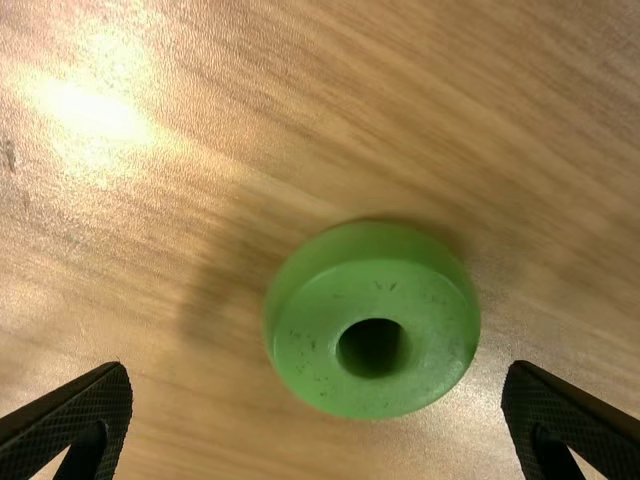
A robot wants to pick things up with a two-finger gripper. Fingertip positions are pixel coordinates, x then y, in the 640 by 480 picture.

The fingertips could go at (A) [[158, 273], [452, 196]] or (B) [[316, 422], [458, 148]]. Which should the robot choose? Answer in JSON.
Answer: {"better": "B", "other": "slips"}

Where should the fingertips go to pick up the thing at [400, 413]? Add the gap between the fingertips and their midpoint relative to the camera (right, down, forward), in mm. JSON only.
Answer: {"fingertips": [[229, 327], [510, 279]], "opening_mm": 74, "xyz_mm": [14, 17, 102]}

